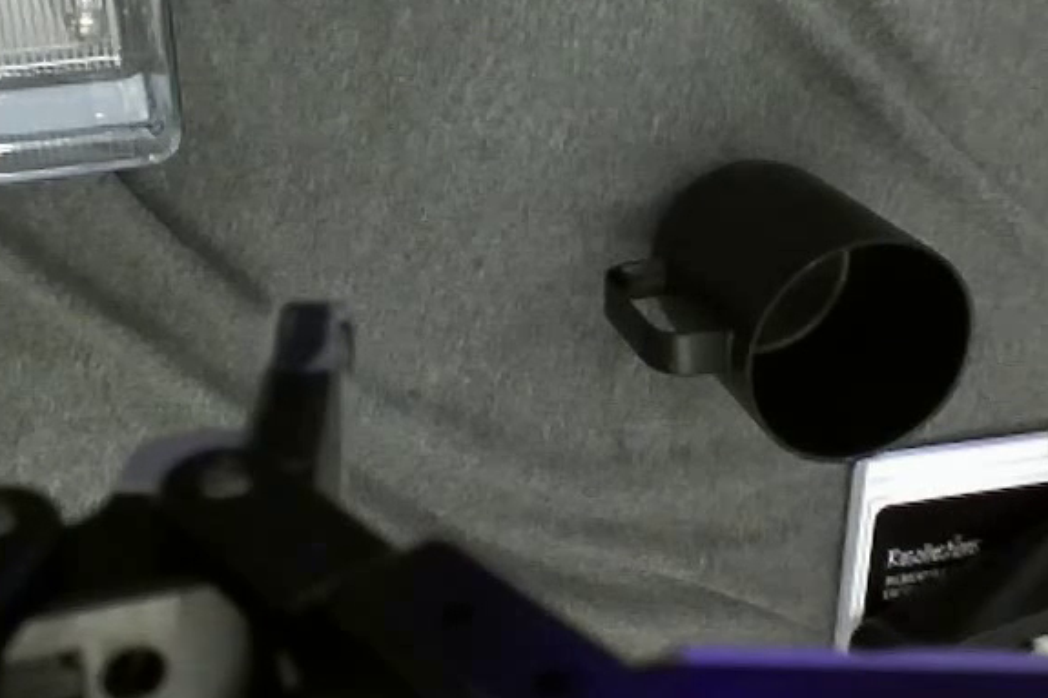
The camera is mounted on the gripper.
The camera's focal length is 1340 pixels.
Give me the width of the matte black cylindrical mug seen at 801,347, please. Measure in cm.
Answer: approximately 8.2 centimeters
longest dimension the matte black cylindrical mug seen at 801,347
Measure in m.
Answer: approximately 0.123 meters
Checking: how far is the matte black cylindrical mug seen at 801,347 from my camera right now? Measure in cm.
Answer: approximately 52.2 centimeters
